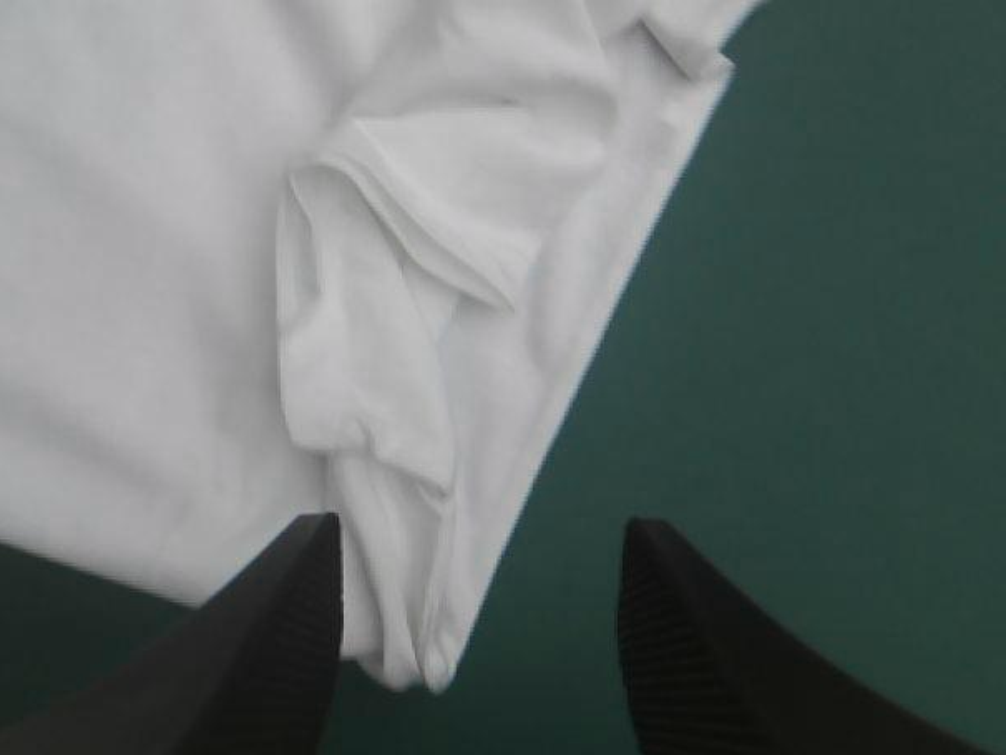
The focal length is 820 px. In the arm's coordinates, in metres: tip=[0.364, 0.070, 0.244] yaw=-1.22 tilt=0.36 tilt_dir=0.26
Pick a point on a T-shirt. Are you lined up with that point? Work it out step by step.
T-shirt: pixel (288, 258)
Spot straight below the gripper: (459, 451)
Offset right in the image ≈ -0.060 m
Offset up in the image ≈ 0.064 m
Image right, in the arm's axes = (cos(yaw), sin(yaw)) = (cos(-1.22), sin(-1.22)) = (0.344, -0.939)
Image up, in the arm's axes = (-sin(yaw), cos(yaw)) = (0.939, 0.344)
Move = offset right * image right + offset up * image up = -0.060 * (0.344, -0.939) + 0.064 * (0.939, 0.344) = (0.039, 0.078) m
New position = tip + move = (0.364, 0.070) + (0.039, 0.078) = (0.403, 0.148) m
Distance to move = sqrt(0.039^2 + 0.078^2) = 0.087 m
Lined up (within 0.02 m)? 0.087 >= 0.02, so no
